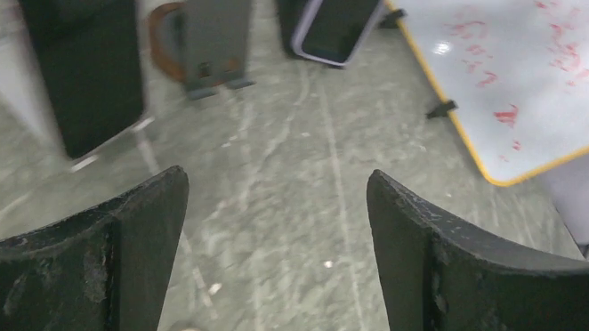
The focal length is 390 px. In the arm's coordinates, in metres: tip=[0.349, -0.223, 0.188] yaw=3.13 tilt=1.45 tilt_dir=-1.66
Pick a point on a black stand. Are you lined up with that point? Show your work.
Black stand: pixel (205, 28)
Going straight down, the gripper lands at: (156, 257)
Gap right in the image ≈ -0.008 m (measured parallel to the ground, though from here the point appears right of the landing spot)
Gap up in the image ≈ 0.173 m
Image right, in the arm's axes = (cos(yaw), sin(yaw)) = (cos(3.13), sin(3.13)) = (-1.000, 0.012)
Image up, in the arm's axes = (-sin(yaw), cos(yaw)) = (-0.012, -1.000)
Move = gap right * image right + gap up * image up = -0.008 * (-1.000, 0.012) + 0.173 * (-0.012, -1.000) = (0.006, -0.173) m
Target = tip + move = (0.349, -0.223) + (0.006, -0.173) = (0.355, -0.396) m
Length of the move = sqrt(0.006^2 + (-0.173)^2) = 0.173 m
Lined up (within 0.02 m)? 0.173 >= 0.02, so no
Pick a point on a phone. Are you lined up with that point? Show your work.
Phone: pixel (341, 14)
Going straight down, the gripper lands at: (156, 257)
Gap right in the image ≈ 0.124 m
Gap up in the image ≈ 0.245 m
Image right, in the arm's axes = (cos(yaw), sin(yaw)) = (cos(3.13), sin(3.13)) = (-1.000, 0.012)
Image up, in the arm's axes = (-sin(yaw), cos(yaw)) = (-0.012, -1.000)
Move = gap right * image right + gap up * image up = 0.124 * (-1.000, 0.012) + 0.245 * (-0.012, -1.000) = (-0.127, -0.244) m
Target = tip + move = (0.349, -0.223) + (-0.127, -0.244) = (0.222, -0.467) m
Length of the move = sqrt((-0.127)^2 + (-0.244)^2) = 0.275 m
Lined up (within 0.02 m)? 0.275 >= 0.02, so no
